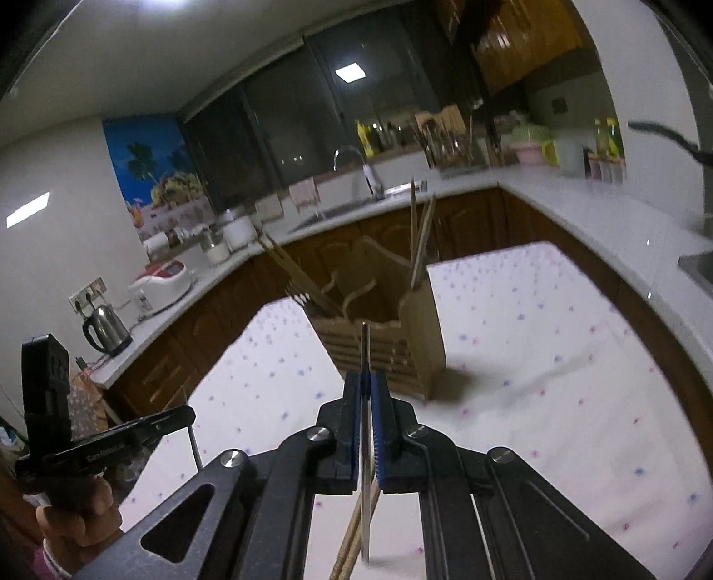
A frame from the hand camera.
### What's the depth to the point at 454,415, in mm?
276 mm

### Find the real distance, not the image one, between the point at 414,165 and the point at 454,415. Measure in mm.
1675 mm

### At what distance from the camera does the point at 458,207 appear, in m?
1.216 m

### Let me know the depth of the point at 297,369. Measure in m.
0.465 m

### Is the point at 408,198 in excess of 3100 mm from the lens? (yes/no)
No

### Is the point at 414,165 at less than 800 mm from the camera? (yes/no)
No

